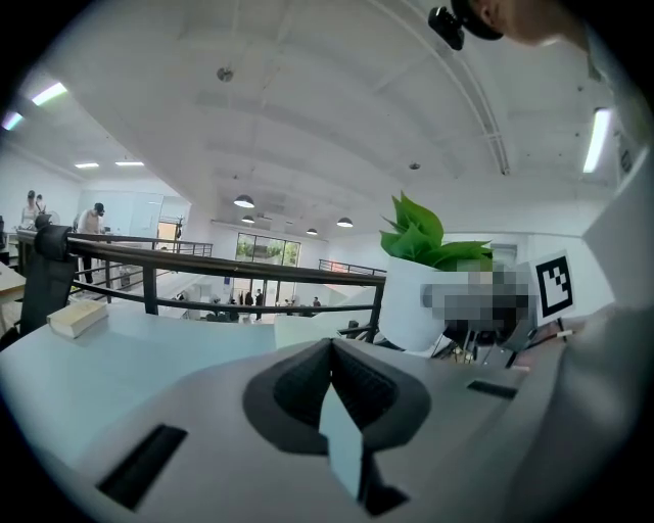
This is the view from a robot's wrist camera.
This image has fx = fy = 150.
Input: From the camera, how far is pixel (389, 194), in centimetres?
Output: 456.4 cm
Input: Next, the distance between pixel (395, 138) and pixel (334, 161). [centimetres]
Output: 159.4 cm
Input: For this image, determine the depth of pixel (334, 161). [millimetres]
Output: 3496 mm
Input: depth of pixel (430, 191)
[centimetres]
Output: 360.0 cm
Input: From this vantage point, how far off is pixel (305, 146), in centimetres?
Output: 304.8 cm
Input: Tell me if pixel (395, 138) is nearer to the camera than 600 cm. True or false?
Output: true
